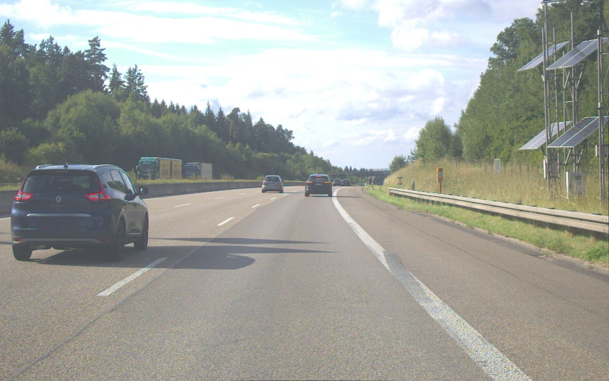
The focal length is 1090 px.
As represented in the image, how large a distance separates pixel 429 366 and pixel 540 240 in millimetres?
14953

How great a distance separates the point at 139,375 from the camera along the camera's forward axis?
8.31 metres

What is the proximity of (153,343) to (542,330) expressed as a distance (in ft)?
12.8

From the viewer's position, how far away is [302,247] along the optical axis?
74.6 ft

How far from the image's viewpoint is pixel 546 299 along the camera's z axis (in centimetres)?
1355

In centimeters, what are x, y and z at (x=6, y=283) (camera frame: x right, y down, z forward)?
(-406, 131, 1492)

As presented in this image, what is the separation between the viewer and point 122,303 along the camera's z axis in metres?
12.6

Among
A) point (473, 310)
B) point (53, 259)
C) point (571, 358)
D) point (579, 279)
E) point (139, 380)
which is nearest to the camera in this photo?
point (139, 380)

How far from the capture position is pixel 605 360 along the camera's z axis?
9146mm

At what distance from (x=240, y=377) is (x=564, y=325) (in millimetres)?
4403

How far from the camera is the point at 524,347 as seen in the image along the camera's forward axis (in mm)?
9727

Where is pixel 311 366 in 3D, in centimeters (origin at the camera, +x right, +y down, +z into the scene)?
(7, 142, 865)

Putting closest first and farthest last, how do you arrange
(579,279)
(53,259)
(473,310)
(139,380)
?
(139,380) < (473,310) < (579,279) < (53,259)

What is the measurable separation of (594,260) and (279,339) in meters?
10.2

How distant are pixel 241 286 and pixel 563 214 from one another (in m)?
10.9

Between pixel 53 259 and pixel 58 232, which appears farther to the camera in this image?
pixel 53 259

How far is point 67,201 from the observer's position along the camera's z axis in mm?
16297

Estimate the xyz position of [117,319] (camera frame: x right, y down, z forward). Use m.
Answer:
(-1.93, 1.38, 11.37)

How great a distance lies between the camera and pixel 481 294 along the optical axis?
46.0ft

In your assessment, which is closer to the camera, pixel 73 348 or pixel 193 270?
pixel 73 348

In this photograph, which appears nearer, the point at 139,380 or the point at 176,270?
the point at 139,380

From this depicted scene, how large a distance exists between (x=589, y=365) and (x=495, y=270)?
29.0 ft

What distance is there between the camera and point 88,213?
16.3 m
